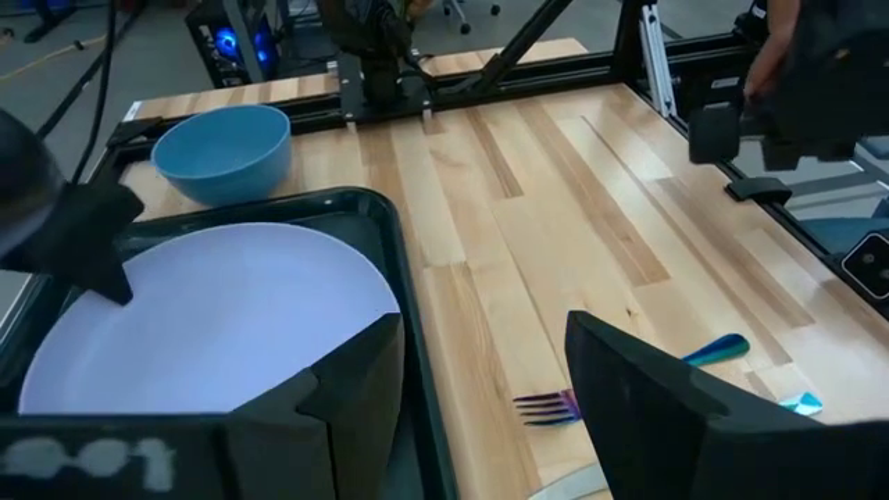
Q1. What depth would a depth sensor at the camera report for the blue bowl, in millimetres?
A1. 554 millimetres

Q2. What depth would a depth sensor at the camera report for the tray, in millimetres?
A2. 500 millimetres

Q3. Could a parallel gripper set to 200 millimetres close around the blue bowl?
A3. Yes

